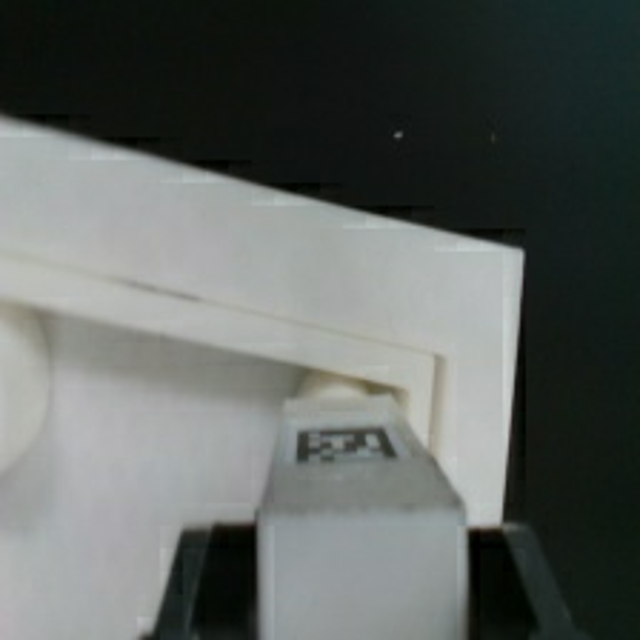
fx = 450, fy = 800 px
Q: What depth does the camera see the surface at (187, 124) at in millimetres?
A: approx. 152 mm
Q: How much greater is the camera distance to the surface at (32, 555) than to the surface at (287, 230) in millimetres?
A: approx. 29 mm
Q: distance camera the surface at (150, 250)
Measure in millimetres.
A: approx. 126 mm
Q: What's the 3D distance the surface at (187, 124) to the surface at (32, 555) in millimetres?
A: approx. 100 mm
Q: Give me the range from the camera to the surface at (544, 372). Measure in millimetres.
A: approx. 162 mm
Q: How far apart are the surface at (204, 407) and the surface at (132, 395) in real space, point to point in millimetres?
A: approx. 24 mm
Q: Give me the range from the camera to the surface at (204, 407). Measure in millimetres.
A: approx. 156 mm
